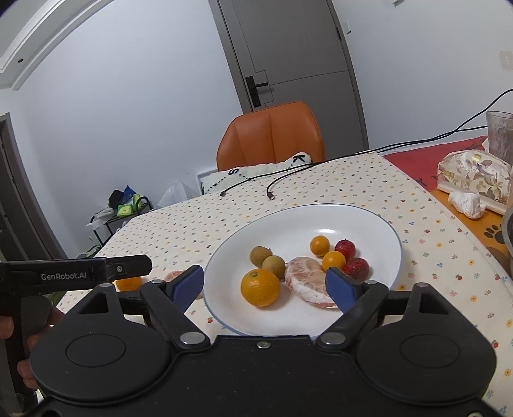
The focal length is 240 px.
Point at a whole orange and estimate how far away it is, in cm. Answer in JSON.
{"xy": [259, 284], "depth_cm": 21.8}
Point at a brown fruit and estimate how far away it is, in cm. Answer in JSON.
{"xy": [259, 254], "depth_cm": 27.7}
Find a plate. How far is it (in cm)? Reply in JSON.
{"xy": [287, 230], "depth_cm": 31.6}
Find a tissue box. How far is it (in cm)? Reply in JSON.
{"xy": [465, 171], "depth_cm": 25.7}
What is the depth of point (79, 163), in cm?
178.6
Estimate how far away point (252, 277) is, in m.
0.225
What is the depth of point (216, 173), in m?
1.004
